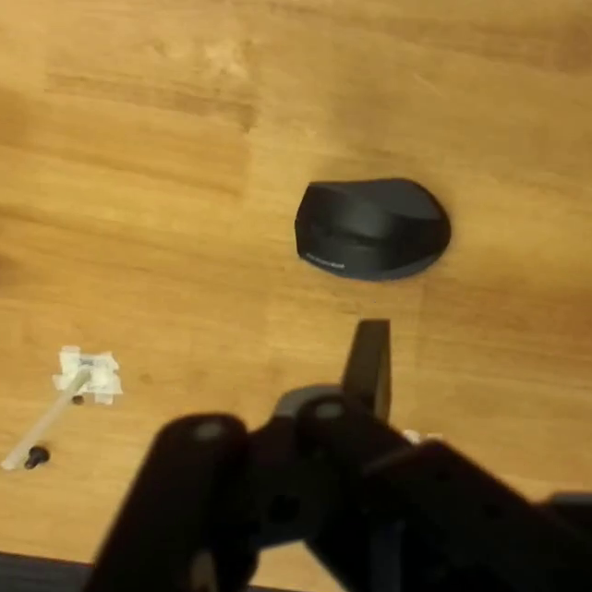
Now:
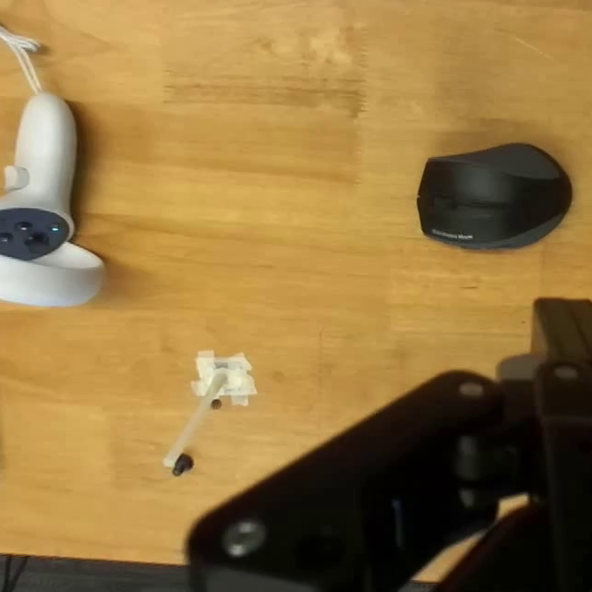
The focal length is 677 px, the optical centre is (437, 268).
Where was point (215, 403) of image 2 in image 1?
[77, 399]
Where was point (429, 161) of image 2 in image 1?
[311, 186]
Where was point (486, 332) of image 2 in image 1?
hidden
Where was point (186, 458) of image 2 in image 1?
[41, 451]
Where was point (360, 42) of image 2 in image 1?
[257, 58]
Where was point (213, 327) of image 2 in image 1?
[81, 323]
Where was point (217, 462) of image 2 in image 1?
[74, 457]
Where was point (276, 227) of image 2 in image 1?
[155, 231]
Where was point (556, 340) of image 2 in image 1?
on the gripper
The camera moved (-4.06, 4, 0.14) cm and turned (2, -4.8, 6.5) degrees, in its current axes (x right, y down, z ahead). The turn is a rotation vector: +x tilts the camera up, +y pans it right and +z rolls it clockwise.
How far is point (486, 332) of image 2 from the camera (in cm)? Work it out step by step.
Same point in image 1: hidden, so can't triangulate
Estimated depth: about 50.0 cm
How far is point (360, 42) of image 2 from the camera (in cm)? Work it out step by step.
Same point in image 1: (257, 58)
Lens distortion: small
With the camera's turn undone = (257, 58) rotated by (-2, 4.8, -6.5) degrees = (297, 105)
Shift in x = 297 - 360 = -63 px
Pixels from centre = 297 - 437 = -140 px
Depth = (focal length * move right - pixels from centre * move ahead) / shift = (677 * (-4.06) - (-140) * 0.14) / (-63) = (-2748.62 - (-19.6)) / (-63) = -2729.02 / (-63) = 43.3 cm
